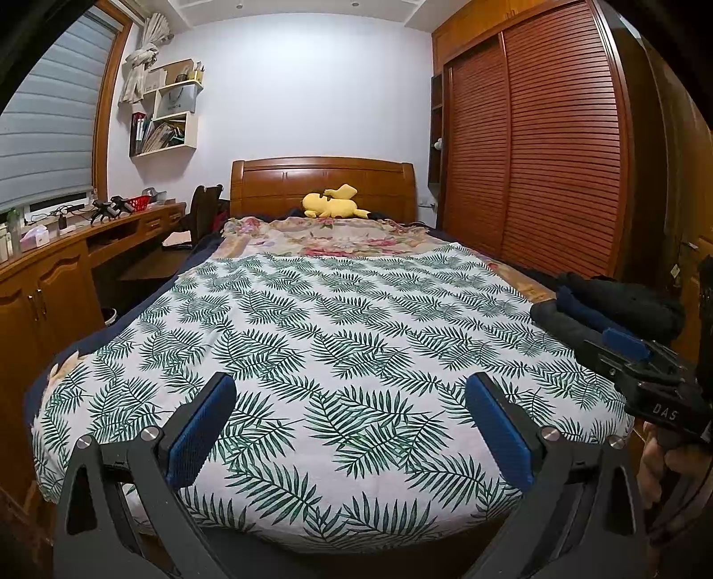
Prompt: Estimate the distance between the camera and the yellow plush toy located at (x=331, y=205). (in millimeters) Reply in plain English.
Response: Close to 1817 millimeters.

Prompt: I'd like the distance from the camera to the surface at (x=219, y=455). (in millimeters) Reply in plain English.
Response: Close to 268 millimeters.

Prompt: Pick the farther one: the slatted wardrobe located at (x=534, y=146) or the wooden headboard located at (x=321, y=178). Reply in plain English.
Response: The wooden headboard, it's more distant.

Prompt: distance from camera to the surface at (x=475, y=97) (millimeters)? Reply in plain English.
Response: The depth is 1225 millimeters.

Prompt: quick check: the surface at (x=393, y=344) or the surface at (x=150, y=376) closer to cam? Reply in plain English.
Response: the surface at (x=150, y=376)

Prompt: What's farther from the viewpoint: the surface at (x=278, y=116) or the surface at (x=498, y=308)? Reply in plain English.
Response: Probably the surface at (x=278, y=116).

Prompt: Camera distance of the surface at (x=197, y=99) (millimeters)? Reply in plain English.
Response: Looks like 1535 millimeters.

